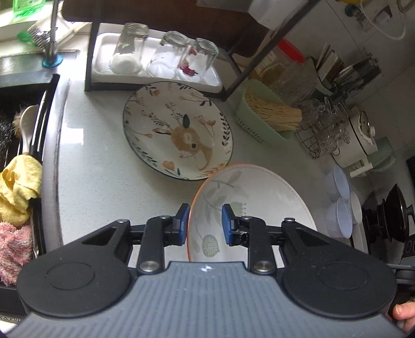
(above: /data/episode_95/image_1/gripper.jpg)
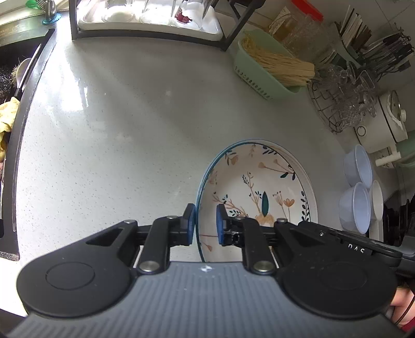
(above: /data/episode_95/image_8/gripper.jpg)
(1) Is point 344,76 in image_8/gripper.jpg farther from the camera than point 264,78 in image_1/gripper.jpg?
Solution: No
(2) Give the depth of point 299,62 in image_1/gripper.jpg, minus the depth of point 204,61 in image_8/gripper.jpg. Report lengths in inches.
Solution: 5.1 inches
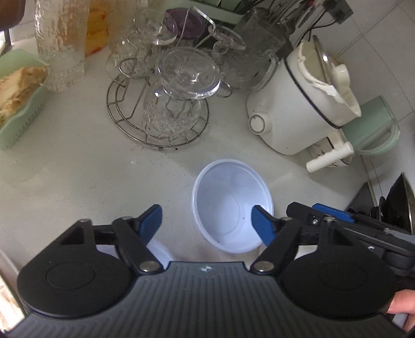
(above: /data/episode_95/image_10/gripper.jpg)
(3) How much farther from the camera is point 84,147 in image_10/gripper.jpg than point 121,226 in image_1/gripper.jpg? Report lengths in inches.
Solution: 5.0 inches
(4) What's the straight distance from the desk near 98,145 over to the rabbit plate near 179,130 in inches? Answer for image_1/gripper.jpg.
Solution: Roughly 5.2 inches
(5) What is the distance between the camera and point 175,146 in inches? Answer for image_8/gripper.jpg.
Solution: Roughly 9.6 inches
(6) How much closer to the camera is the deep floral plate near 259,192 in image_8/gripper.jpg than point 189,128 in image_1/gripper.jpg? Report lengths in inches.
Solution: 3.1 inches
